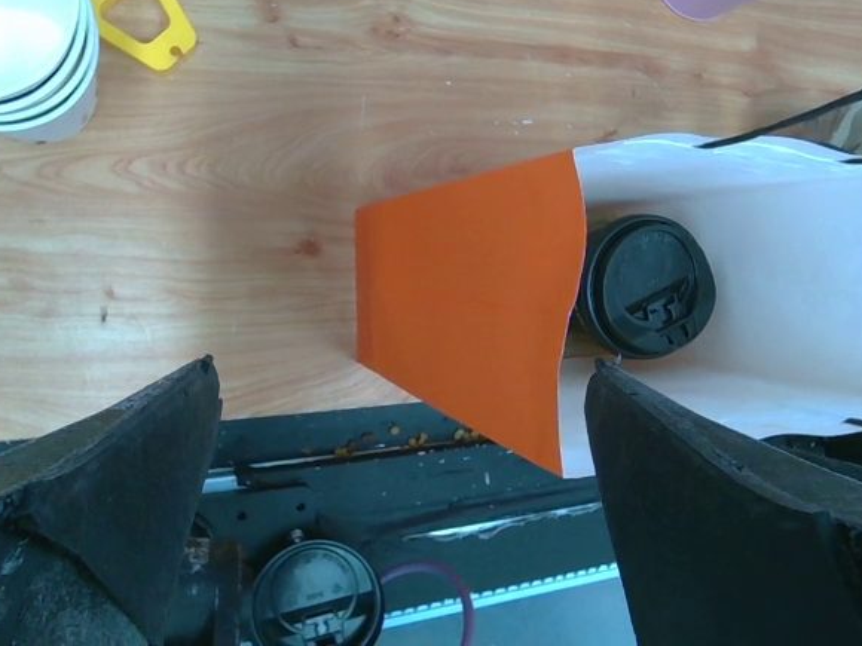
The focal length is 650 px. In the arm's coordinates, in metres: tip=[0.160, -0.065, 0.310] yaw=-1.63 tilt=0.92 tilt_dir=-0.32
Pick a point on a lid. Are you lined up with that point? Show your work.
Lid: at (648, 288)
Going straight down, the gripper lands at: (260, 312)
Gap right in the picture: about 0.214 m
Gap up in the picture: about 0.020 m
Picture right, in the arm's axes = (cos(yaw), sin(yaw)) = (cos(-1.63), sin(-1.63)) = (-0.059, -0.998)
Picture up, in the arm's axes = (-sin(yaw), cos(yaw)) = (0.998, -0.059)
Move = gap right * picture right + gap up * picture up = 0.214 * (-0.059, -0.998) + 0.020 * (0.998, -0.059) = (0.007, -0.215) m
New position = tip + move = (0.160, -0.065) + (0.007, -0.215) = (0.167, -0.280) m
Distance to move = sqrt(0.007^2 + (-0.215)^2) = 0.215 m
Lined up (within 0.02 m)? 0.215 >= 0.02, so no
